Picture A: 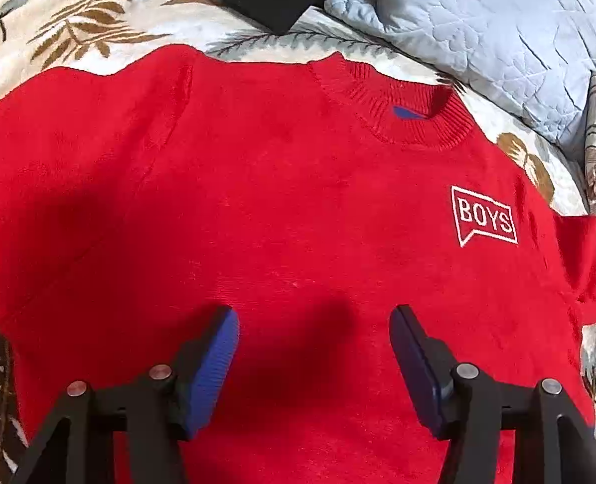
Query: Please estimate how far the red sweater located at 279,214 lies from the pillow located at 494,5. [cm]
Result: About 35.9 centimetres.
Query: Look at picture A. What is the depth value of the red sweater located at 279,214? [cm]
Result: About 14.7 centimetres.
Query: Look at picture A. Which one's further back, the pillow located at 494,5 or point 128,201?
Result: The pillow located at 494,5.
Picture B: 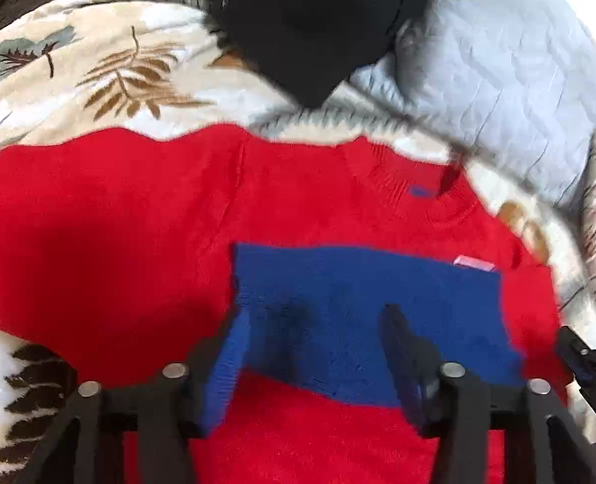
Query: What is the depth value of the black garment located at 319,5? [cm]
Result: About 24.3 centimetres.
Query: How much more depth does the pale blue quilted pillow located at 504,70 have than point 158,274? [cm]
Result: About 13.9 centimetres.
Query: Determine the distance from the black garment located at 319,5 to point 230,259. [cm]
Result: About 26.6 centimetres.
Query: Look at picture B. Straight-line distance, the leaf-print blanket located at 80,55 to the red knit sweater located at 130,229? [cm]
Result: About 24.2 centimetres.
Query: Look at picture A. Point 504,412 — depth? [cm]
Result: About 5.9 centimetres.
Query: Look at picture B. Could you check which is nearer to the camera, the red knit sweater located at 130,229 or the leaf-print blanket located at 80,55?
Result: The red knit sweater.
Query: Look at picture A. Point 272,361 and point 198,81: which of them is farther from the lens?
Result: Point 198,81.
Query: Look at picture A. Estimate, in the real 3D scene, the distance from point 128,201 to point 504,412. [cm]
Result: About 15.7 centimetres.
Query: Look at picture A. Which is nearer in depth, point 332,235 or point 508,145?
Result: Point 332,235.
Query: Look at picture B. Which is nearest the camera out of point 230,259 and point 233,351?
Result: Point 233,351.
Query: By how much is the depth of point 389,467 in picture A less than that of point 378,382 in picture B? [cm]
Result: 4.7 centimetres.
